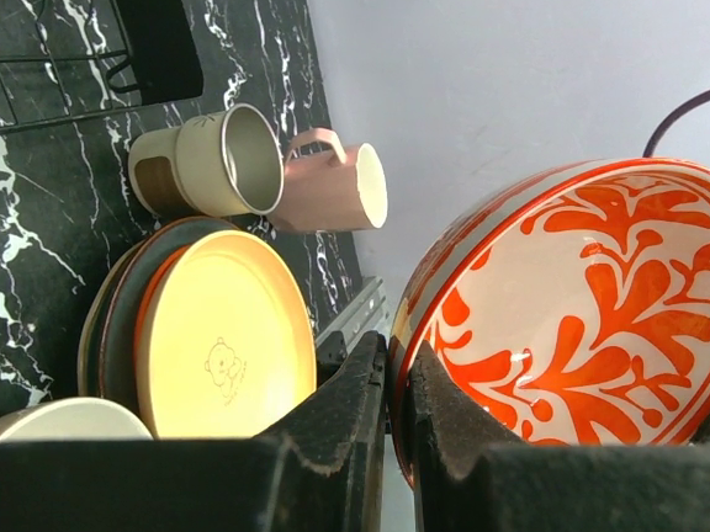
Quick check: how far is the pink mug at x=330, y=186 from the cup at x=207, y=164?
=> The distance of the pink mug at x=330, y=186 from the cup at x=207, y=164 is about 6.5 in.
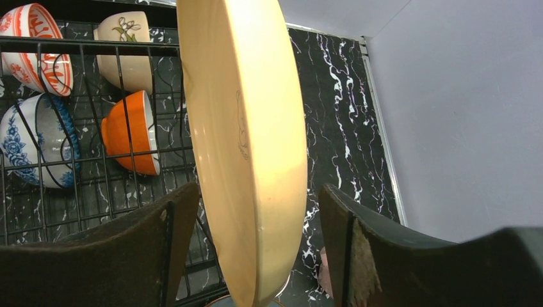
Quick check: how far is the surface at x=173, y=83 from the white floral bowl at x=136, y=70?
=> The distance of the surface at x=173, y=83 from the white floral bowl at x=136, y=70 is about 4.7 in.
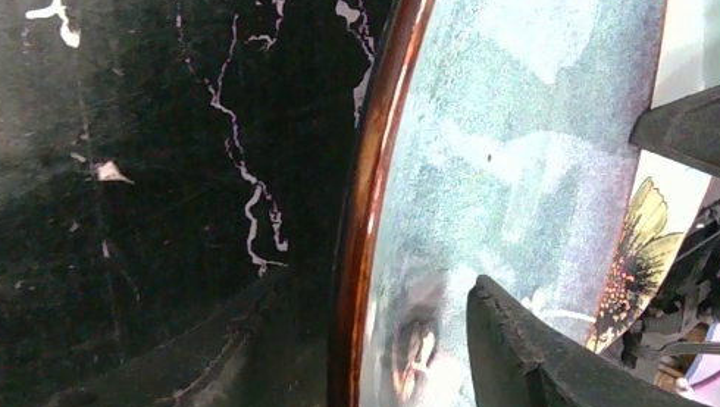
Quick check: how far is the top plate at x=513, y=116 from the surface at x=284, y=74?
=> The distance of the top plate at x=513, y=116 from the surface at x=284, y=74 is about 2.5 in.
